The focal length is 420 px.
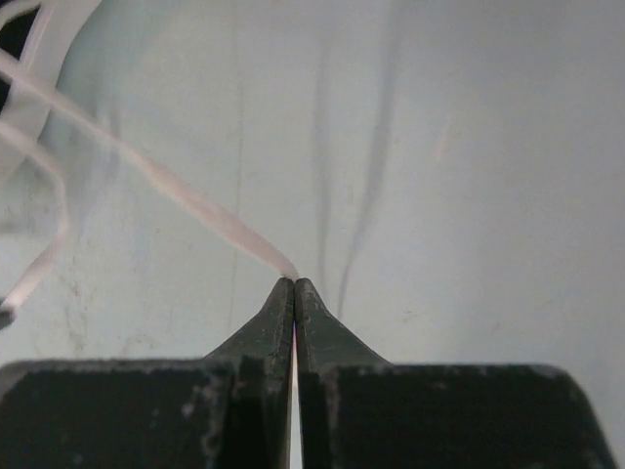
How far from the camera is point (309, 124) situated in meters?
0.238

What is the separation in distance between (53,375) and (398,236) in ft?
0.699

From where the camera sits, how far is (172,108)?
25.5 centimetres

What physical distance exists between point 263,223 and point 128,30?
0.481ft

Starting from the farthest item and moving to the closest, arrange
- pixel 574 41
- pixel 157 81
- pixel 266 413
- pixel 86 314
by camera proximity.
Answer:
1. pixel 86 314
2. pixel 157 81
3. pixel 574 41
4. pixel 266 413

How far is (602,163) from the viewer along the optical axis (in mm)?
209

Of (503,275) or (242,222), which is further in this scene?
(242,222)

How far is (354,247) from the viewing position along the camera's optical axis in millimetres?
241

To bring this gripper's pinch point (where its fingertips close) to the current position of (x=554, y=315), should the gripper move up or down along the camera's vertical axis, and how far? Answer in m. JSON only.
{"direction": "down", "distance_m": 0.024}

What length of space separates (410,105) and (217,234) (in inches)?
5.30

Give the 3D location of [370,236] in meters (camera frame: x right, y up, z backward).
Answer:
(0.032, -0.001, -0.238)

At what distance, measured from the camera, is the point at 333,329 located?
0.096m

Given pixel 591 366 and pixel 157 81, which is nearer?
pixel 591 366

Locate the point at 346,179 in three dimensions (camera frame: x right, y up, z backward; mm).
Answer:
(19, 31, -237)

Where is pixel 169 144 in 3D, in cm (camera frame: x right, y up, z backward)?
(-8.9, 5.6, -25.8)

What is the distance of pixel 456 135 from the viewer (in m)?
0.222

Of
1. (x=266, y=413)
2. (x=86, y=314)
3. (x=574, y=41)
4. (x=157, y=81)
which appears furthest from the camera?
(x=86, y=314)

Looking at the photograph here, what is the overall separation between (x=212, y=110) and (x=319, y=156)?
71 mm

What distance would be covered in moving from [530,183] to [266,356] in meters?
0.188

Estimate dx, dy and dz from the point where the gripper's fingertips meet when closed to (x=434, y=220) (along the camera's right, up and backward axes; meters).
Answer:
(0.072, 0.026, -0.080)

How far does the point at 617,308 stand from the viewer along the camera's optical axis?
0.215 meters

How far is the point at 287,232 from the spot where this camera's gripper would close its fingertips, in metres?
0.101

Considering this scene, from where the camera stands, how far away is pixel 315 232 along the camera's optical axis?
244mm

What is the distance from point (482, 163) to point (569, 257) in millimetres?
64

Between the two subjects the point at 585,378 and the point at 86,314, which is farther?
the point at 86,314

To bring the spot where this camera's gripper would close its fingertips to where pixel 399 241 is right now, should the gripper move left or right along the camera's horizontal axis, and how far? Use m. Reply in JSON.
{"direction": "right", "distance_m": 0.055}

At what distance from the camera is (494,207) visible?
222 millimetres
